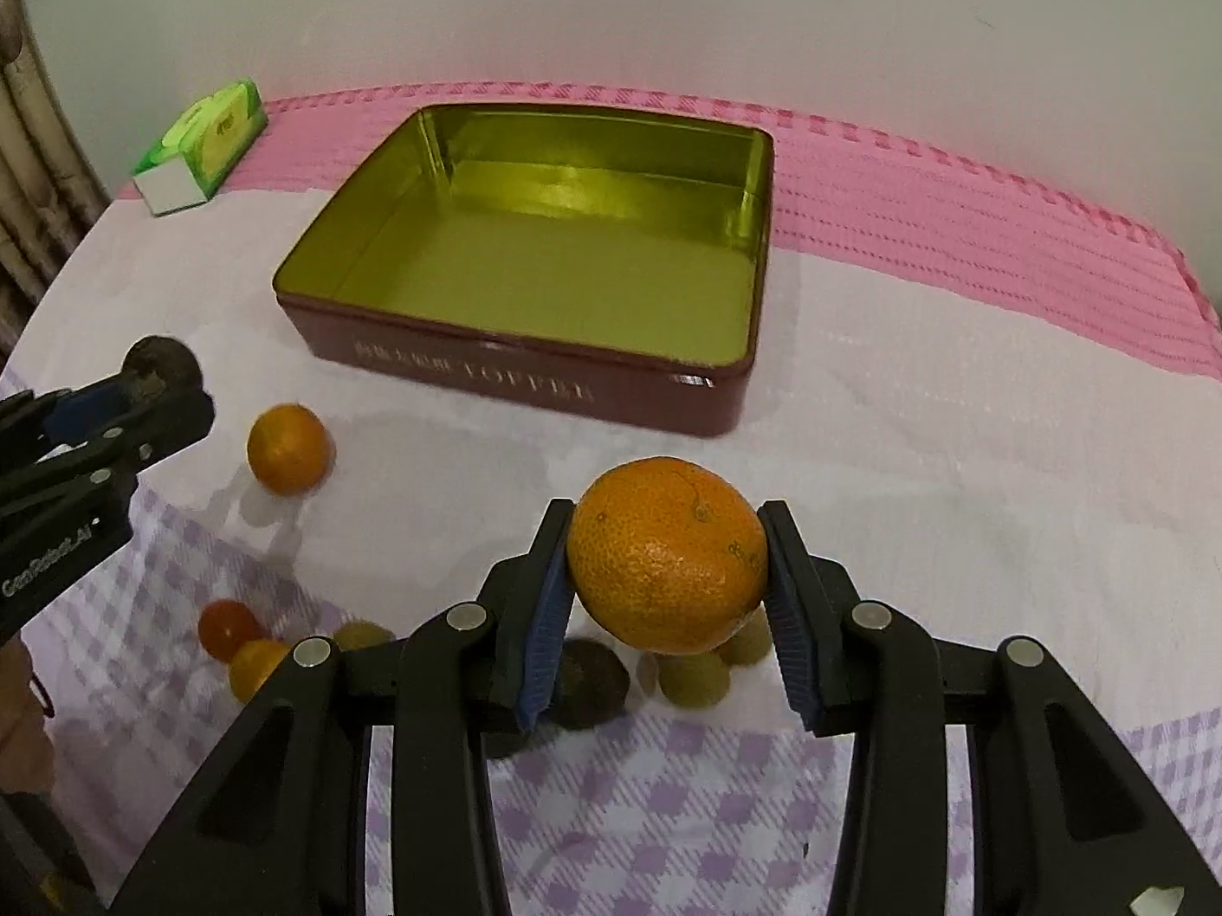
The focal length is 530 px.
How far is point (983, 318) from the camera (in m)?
0.27
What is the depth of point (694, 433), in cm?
22.2
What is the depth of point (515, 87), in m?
0.38
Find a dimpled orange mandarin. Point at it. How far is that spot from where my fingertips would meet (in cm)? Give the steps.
Where the fingertips would meet: pixel (674, 528), depth ≈ 12.9 cm
Dimpled orange mandarin: pixel (669, 553), depth ≈ 8.8 cm
Forward = object depth - fingertip depth = 8.8 - 12.9 = -4.1 cm
Right of the fingertips ≈ -0.1 cm
Down from the fingertips ≈ -0.7 cm
Straight-line distance = √(forward² + right² + down²) = √((-4.1)² + (-0.1)² + (-0.7)²) = 4.2 cm
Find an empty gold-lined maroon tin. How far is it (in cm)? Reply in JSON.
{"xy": [533, 241], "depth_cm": 28.7}
